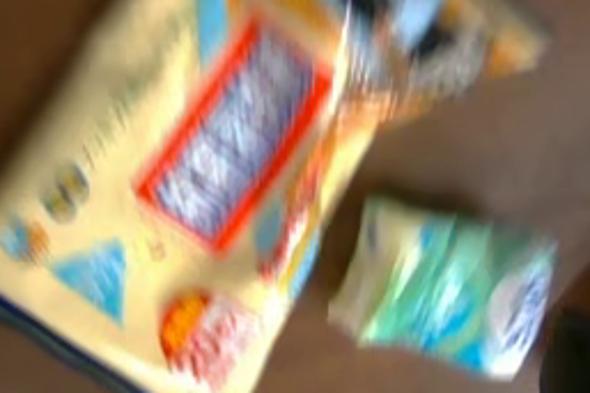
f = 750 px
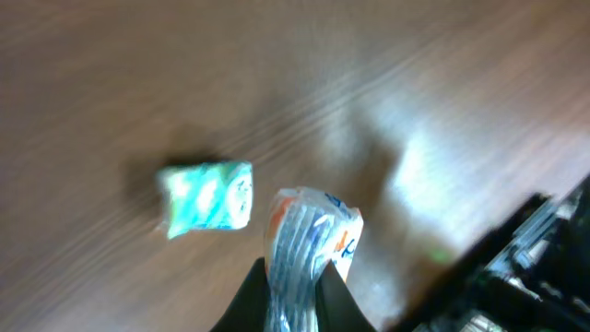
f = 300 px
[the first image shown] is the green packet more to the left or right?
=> right
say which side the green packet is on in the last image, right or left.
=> left
